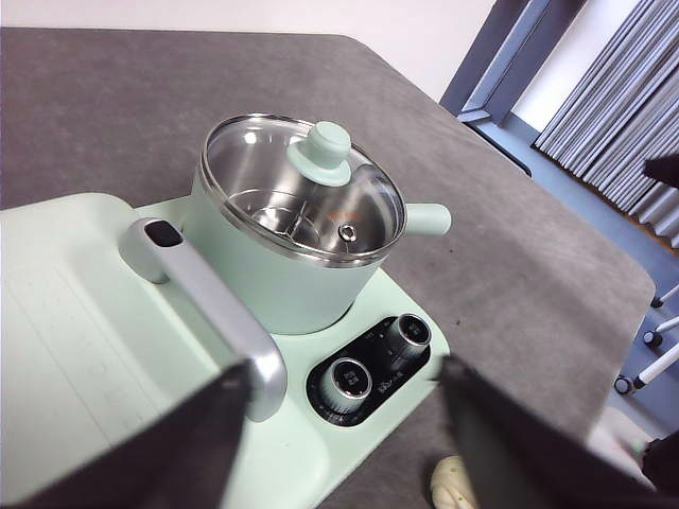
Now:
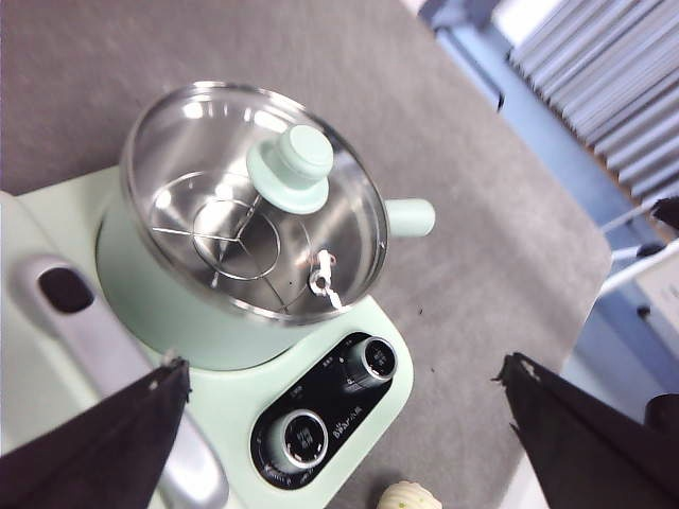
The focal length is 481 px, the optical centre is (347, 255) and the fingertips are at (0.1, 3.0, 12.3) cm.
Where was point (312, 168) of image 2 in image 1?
[335, 146]
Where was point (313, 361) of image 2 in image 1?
[356, 334]
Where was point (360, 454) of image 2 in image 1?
[404, 409]
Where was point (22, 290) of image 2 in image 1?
[132, 239]
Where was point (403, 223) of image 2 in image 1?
[421, 221]
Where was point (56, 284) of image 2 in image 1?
[157, 230]
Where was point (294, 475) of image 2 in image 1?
[345, 415]
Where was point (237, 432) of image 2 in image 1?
[294, 378]
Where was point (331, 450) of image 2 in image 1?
[377, 400]
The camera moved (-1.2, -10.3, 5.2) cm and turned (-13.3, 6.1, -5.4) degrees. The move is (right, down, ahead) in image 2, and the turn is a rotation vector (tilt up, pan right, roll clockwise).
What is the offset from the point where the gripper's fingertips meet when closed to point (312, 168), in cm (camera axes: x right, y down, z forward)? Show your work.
Match in image 1: (335, 146)
Lens distortion: small
Without the rotation = (335, 146) rotated by (13.3, -6.1, 5.4) degrees = (297, 15)
Shift in y = 15 - 168 = -153 px
Pixels from centre = 15 - 255 = -240 px
Depth = (focal length × move down - pixels from centre × move ahead) / shift = (481 × (-10.3) - (-240) × 5.2) / (-153) = (-4954.3 - (-1248)) / (-153) = -3706.3 / (-153) = 24.2 cm
Right of the camera = (x - centre x) × depth / focal length = (312 - 347) × 24.2 / 481 = -1.8 cm
Down from the camera = (y - centre y) × depth / focal length = (168 - 255) × 24.2 / 481 = -4.4 cm
Offset = (right, down, depth) - fingertips = (-1.8, -4.4, 24.2) - (0.1, 3.0, 12.3) = (-1.9, -7.4, 11.9) cm
Would the fingertips close on that exact spot? no
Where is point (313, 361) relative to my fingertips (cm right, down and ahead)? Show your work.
Match in image 1: (356, 334)
Lens distortion: small
Without the rotation = (356, 334) rotated by (13.3, -6.1, 5.4) degrees = (303, 220)
Shift in y = 220 - 361 = -141 px
Pixels from centre = 220 - 255 = -35 px
Depth = (focal length × move down - pixels from centre × move ahead) / shift = (481 × (-10.3) - (-35) × 5.2) / (-141) = (-4954.3 - (-182)) / (-141) = -4772.3 / (-141) = 33.8 cm
Right of the camera = (x - centre x) × depth / focal length = (313 - 347) × 33.8 / 481 = -2.4 cm
Down from the camera = (y - centre y) × depth / focal length = (361 - 255) × 33.8 / 481 = 7.4 cm
Offset = (right, down, depth) - fingertips = (-2.4, 7.4, 33.8) - (0.1, 3.0, 12.3) = (-2.5, 4.4, 21.5) cm
Would the fingertips close on that exact spot? no
